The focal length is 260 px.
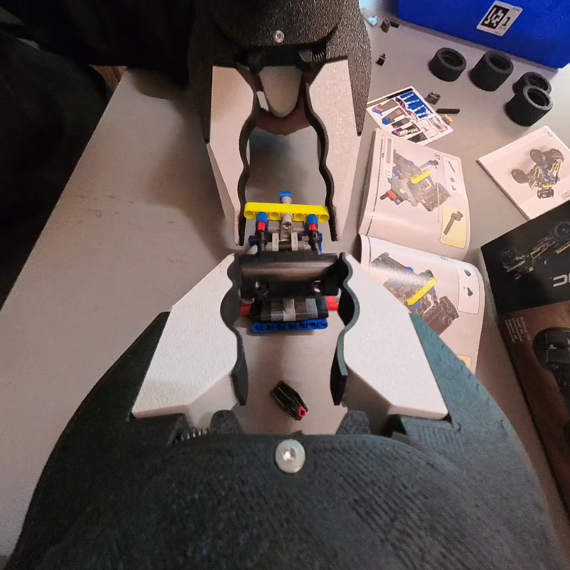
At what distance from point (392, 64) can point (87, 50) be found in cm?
34.4

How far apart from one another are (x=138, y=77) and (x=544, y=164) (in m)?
0.464

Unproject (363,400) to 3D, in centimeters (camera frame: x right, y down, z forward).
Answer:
(2.1, 3.0, 6.8)

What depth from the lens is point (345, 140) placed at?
151 millimetres

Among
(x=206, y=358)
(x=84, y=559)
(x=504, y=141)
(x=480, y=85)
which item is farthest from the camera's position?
(x=480, y=85)

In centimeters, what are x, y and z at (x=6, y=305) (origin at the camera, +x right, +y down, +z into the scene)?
(-19.1, 1.4, 17.9)

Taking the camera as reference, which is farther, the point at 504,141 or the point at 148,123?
the point at 504,141

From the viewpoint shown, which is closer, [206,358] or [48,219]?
[206,358]

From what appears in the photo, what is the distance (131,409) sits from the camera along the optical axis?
63 millimetres

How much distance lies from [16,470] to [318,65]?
298mm

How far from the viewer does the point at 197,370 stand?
7.1cm

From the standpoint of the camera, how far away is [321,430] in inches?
7.26

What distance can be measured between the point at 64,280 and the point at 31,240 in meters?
0.049

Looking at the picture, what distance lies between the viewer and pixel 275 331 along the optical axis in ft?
0.607

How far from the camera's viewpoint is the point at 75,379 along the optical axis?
0.566 feet

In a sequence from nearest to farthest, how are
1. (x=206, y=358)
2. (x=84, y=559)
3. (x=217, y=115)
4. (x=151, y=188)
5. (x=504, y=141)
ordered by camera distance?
(x=84, y=559) < (x=206, y=358) < (x=217, y=115) < (x=151, y=188) < (x=504, y=141)

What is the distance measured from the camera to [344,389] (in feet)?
0.239

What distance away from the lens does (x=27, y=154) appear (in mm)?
203

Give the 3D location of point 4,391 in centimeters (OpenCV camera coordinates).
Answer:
(-17.6, 6.7, 16.5)

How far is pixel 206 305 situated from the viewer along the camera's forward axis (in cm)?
9.4

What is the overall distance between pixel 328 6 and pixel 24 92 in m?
0.247

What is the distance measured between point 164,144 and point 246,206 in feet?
0.457

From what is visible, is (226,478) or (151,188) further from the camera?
(151,188)
